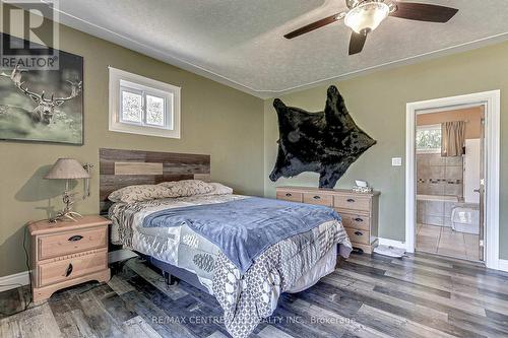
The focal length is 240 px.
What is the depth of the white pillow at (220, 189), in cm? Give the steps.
Edges: (208, 193), (232, 193)
Physical span: about 36.6 cm
Span in the image = 232 - 208 = 24 px
Distance = focal length * physical span / span in the image = 240 * 36.6 / 24 = 366.0 cm
